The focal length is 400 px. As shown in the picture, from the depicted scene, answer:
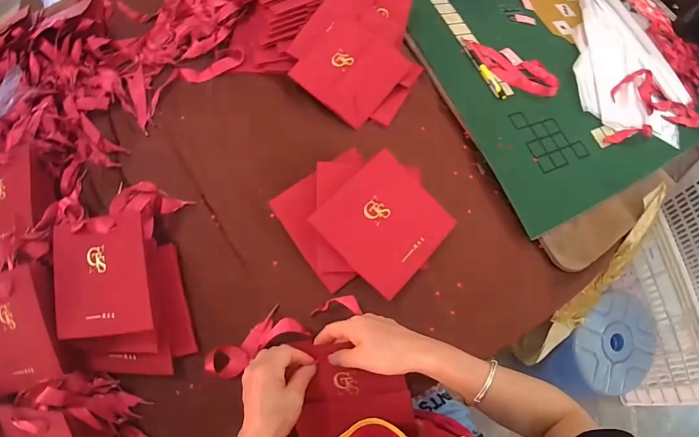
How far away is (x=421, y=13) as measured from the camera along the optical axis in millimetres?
674

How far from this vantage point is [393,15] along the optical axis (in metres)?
0.60

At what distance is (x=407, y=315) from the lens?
0.48 metres

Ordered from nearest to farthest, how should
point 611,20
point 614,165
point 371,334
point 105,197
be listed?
point 371,334, point 105,197, point 614,165, point 611,20

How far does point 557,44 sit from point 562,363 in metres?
0.69

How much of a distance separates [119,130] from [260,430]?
0.49 meters

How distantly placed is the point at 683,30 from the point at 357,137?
1105mm

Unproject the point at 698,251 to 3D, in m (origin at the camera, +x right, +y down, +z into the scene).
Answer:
(1.183, 0.171, 0.983)

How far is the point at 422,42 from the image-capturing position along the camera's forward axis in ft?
2.11

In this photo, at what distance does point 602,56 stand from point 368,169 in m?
0.61

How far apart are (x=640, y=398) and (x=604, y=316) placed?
16.77 inches

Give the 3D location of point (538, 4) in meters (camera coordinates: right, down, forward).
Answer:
(0.419, -0.485, 0.732)

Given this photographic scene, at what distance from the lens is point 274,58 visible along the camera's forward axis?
1.951 ft

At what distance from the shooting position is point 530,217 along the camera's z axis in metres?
0.53

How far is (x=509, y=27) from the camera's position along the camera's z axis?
0.68 metres

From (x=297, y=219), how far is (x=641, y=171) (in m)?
0.60

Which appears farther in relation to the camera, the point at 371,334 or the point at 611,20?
the point at 611,20

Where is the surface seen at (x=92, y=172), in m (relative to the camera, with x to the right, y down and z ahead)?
(-0.406, -0.050, 0.521)

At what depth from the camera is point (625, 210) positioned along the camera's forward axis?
54.1 centimetres

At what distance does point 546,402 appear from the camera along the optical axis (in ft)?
1.15

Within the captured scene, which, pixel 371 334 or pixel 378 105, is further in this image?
pixel 378 105

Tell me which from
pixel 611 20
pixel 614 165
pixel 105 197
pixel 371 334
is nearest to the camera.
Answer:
pixel 371 334
